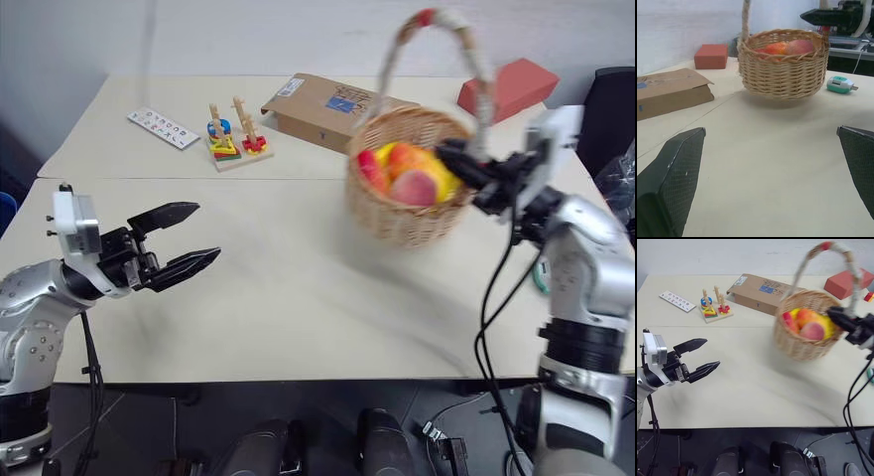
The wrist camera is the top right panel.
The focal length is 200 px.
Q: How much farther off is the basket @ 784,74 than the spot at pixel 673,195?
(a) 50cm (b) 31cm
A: (b)
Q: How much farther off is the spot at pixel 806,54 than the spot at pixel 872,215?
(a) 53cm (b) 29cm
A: (b)
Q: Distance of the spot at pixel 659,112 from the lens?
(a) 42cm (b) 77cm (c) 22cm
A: (a)
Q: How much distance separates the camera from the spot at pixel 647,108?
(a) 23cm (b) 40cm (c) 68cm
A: (b)
